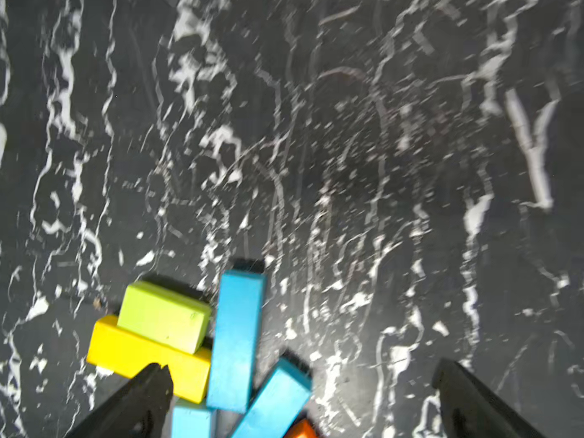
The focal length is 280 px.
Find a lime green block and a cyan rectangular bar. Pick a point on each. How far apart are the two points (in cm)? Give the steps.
Lime green block: pixel (163, 315), depth ≈ 20.0 cm
Cyan rectangular bar: pixel (239, 308), depth ≈ 19.8 cm
Difference across the image ≈ 5.5 cm
Depth difference = 20.0 − 19.8 = 0.2 cm
Straight-line distance = √(difference across the image² + depth difference²) = √(5.5² + 0.2²) = 5.5 cm
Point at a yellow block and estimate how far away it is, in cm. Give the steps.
Pixel: (121, 350)
Edges: (92, 336), (207, 378)
Size in the image = √((207 − 92)² + (378 − 336)²) = 122 px
Real size ≈ 8.8 cm
Distance = focal length × real size ÷ size in the image = 280 × 8.8 ÷ 122 = 20.2 cm
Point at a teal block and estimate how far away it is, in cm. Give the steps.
Pixel: (194, 418)
Edges: (171, 430), (214, 433)
Size in the image = √((214 − 171)² + (433 − 430)²) = 43 px
Real size ≈ 3.1 cm
Distance = focal length × real size ÷ size in the image = 280 × 3.1 ÷ 43 = 20.2 cm
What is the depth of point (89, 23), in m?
0.221
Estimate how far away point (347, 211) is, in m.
0.203
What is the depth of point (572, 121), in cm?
18.8
